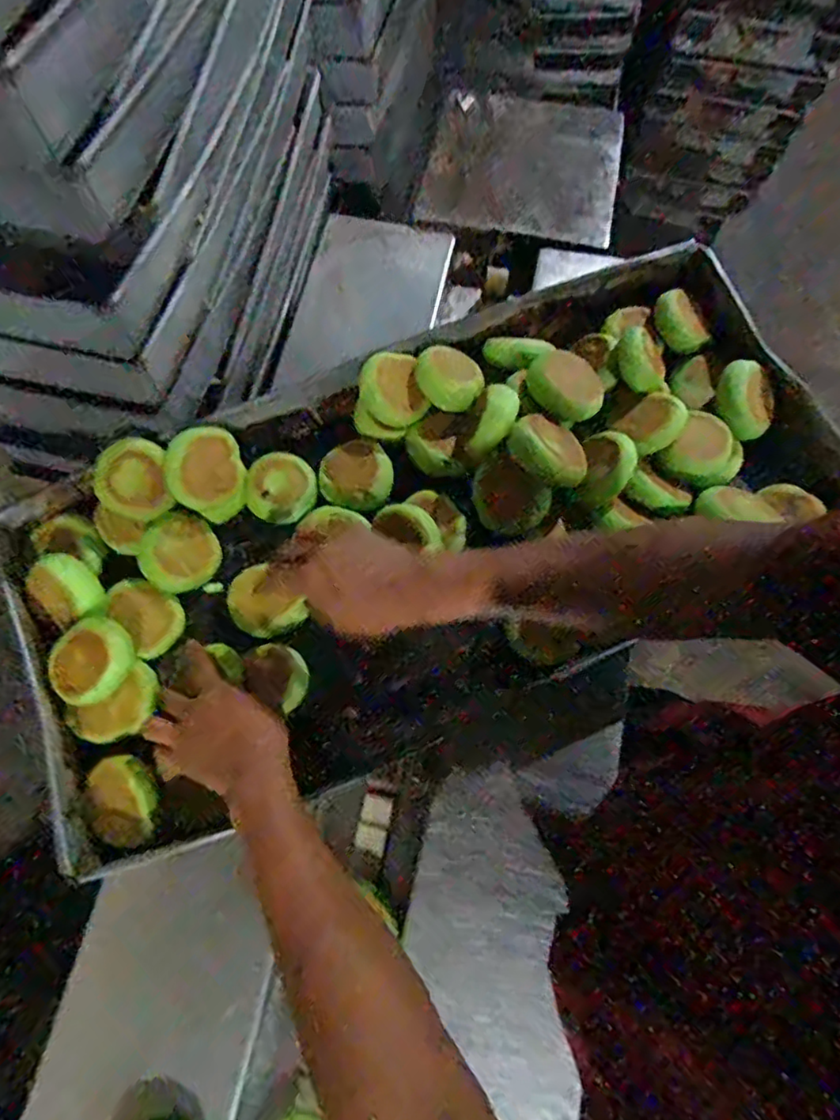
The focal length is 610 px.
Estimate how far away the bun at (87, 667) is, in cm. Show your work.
Endpoints: (57, 695), (123, 628)
True span ≈ 8.7 cm
Span in the image = √((123 − 57)² + (695 − 628)²) = 94 px
Distance = focal length × true span / span in the image = 610 × 8.7 / 94 = 56.5 cm
